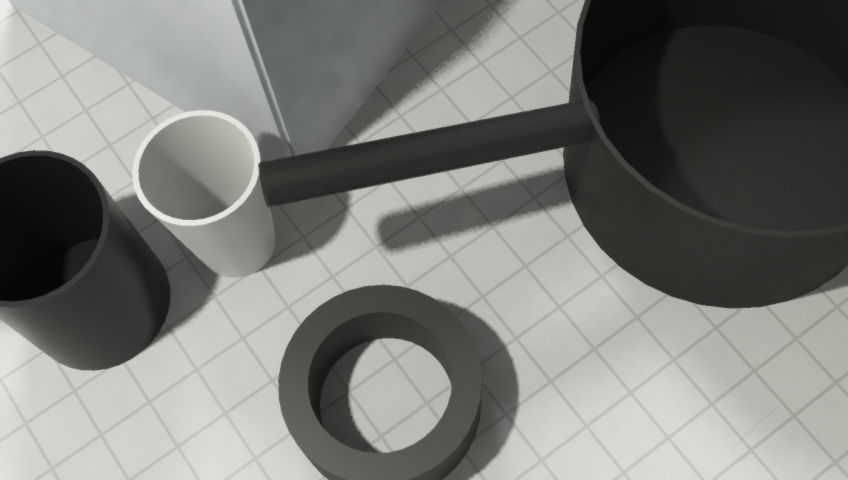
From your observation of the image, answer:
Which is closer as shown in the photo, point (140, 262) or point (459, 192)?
point (140, 262)

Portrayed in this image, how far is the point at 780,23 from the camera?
0.660 meters

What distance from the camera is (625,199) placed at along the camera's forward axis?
54.7cm

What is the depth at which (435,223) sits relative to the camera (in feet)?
2.095

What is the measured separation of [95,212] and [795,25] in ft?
1.438

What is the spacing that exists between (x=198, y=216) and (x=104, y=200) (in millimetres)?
103

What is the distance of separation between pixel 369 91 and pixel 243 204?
0.164m

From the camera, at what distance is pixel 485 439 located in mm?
587

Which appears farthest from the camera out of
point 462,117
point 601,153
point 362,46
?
point 462,117

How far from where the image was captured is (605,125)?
65.4cm

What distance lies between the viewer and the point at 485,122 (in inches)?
20.64

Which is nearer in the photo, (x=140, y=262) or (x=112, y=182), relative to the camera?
(x=140, y=262)

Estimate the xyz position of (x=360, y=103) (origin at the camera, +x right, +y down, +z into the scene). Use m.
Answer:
(-0.040, -0.087, 0.669)

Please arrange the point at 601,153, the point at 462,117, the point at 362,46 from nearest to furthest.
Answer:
the point at 601,153 → the point at 362,46 → the point at 462,117

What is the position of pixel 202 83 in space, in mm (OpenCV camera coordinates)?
(-127, -90, 606)

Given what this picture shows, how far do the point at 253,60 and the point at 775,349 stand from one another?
0.331 meters

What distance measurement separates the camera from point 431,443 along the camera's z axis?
1.771 ft

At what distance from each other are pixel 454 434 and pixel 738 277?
173 mm

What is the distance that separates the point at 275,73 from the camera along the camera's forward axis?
547mm

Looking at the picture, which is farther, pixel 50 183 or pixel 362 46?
pixel 362 46

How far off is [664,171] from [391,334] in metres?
0.194

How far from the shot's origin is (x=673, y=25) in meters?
0.674

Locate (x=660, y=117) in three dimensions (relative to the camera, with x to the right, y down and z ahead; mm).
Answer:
(147, -76, 655)
